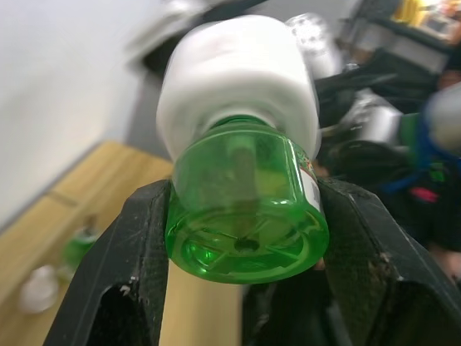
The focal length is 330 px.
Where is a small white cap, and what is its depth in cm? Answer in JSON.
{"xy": [39, 292], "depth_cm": 31.6}
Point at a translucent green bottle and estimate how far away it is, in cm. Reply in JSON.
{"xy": [246, 224], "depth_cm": 7.7}
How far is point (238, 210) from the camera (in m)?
0.07
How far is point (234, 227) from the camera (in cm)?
7.8
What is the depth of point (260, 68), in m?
0.09
